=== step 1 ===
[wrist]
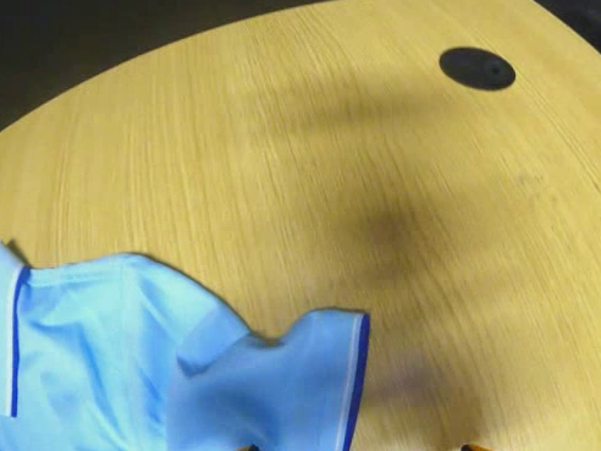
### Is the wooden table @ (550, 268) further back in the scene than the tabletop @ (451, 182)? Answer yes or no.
no

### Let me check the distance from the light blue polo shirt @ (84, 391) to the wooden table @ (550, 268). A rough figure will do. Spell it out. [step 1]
twenty-five centimetres

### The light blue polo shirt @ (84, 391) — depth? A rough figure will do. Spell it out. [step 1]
seventeen centimetres

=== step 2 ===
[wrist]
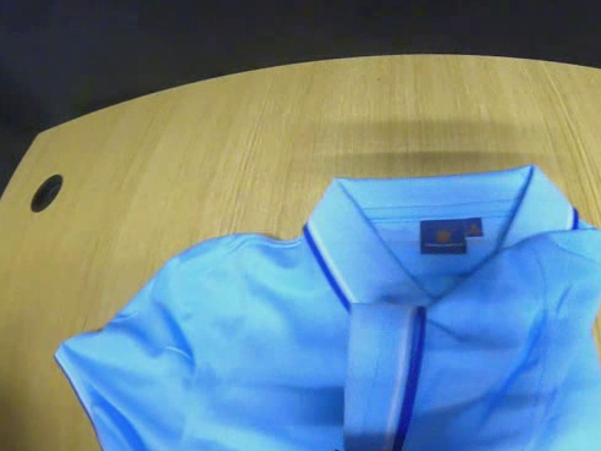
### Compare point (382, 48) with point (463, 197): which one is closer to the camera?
point (463, 197)

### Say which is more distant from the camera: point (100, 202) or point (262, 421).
point (100, 202)

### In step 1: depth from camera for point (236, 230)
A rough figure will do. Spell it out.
twenty centimetres

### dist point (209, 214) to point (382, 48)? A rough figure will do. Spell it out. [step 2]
twenty-five centimetres

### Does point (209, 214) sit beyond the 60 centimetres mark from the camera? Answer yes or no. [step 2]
no

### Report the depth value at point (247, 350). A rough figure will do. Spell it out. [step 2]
twenty-two centimetres

